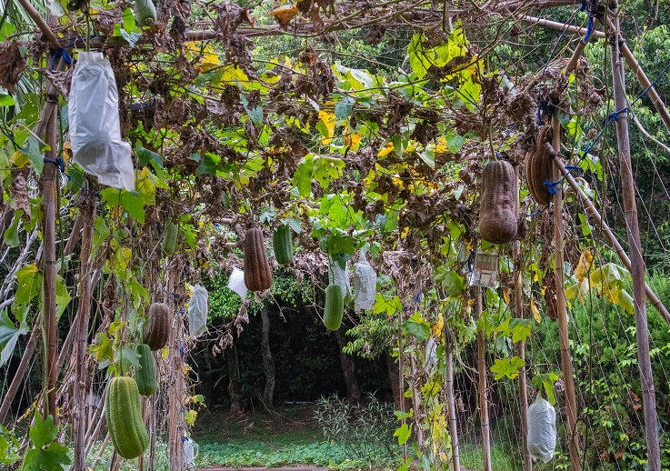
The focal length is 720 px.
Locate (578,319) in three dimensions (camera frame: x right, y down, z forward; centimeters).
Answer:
(230, 80, 695)

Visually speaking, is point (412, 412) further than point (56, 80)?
Yes

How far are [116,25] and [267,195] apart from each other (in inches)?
62.4

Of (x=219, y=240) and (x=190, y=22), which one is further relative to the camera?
(x=219, y=240)

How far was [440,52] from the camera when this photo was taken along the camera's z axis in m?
2.89

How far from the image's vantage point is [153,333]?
3.16m

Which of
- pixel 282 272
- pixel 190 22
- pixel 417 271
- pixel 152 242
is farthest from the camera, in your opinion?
pixel 282 272

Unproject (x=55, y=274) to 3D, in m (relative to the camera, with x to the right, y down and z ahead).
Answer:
(-0.88, 0.12, 2.21)

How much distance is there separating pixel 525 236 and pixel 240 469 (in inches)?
329

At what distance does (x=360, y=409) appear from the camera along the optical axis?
1309 cm

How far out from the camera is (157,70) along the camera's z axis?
2686 mm

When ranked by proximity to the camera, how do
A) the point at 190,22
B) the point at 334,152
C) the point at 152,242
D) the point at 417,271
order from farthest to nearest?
the point at 417,271
the point at 334,152
the point at 152,242
the point at 190,22

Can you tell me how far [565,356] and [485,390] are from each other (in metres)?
1.37

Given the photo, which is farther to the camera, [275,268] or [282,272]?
[282,272]

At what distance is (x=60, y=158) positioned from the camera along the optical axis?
7.56 ft

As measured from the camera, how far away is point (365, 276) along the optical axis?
4.46 m

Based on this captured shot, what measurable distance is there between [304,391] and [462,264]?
482 inches

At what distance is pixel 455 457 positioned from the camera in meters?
4.59

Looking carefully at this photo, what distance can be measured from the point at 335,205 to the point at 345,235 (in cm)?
23

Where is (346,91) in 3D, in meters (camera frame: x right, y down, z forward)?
(0.05, -0.61, 3.06)

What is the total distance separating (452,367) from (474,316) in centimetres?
44

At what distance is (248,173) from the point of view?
367cm

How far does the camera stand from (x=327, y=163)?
3.40 meters
